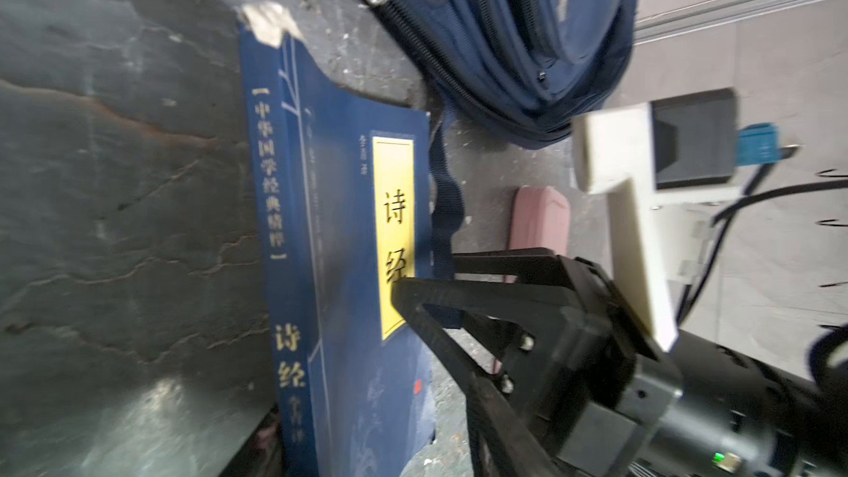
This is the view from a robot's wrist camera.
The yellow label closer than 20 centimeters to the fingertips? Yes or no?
Yes
